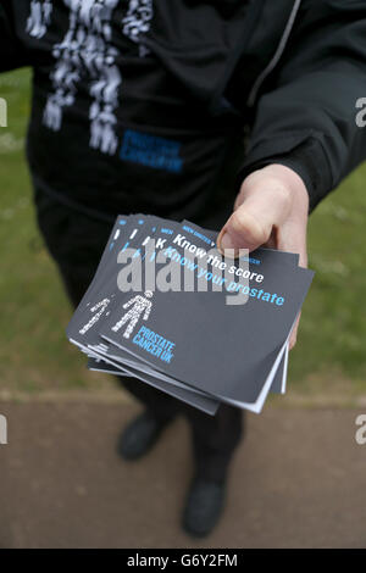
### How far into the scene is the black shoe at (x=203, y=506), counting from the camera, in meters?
2.351 meters.

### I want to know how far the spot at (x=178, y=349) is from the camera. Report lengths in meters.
1.341 meters.

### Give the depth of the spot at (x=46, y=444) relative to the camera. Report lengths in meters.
2.573 meters.

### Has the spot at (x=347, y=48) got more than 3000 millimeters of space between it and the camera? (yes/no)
No.

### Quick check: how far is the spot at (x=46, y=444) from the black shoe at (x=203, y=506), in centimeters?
59.1 centimeters.

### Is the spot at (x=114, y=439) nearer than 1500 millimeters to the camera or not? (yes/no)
No.

